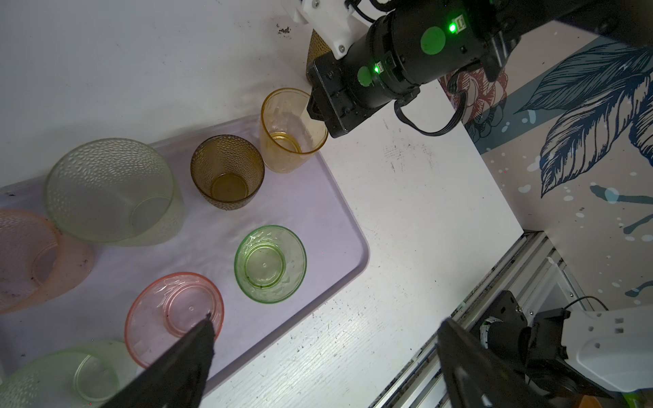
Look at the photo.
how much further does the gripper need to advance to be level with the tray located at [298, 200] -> 24.9 cm or so.
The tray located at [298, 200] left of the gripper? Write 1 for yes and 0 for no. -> 1
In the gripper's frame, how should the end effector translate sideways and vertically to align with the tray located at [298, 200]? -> Shift 3.7 cm to the left and 7.0 cm down.
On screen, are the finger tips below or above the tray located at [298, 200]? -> The finger tips appear below the tray located at [298, 200] in the picture.
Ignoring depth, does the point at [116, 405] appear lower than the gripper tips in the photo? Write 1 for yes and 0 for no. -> 1.
